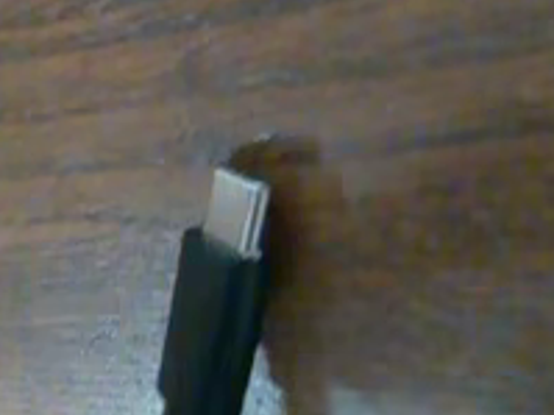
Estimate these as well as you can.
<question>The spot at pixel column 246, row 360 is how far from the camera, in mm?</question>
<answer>93 mm</answer>
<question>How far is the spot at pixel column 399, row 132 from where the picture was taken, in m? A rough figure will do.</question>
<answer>0.08 m</answer>
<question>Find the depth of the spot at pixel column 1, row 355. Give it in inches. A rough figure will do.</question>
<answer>5 in</answer>
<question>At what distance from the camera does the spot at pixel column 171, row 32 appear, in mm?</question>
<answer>92 mm</answer>
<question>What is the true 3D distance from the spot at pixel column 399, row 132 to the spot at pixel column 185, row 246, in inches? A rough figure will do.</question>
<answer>1 in</answer>
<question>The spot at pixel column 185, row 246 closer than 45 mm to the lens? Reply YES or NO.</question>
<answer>NO</answer>
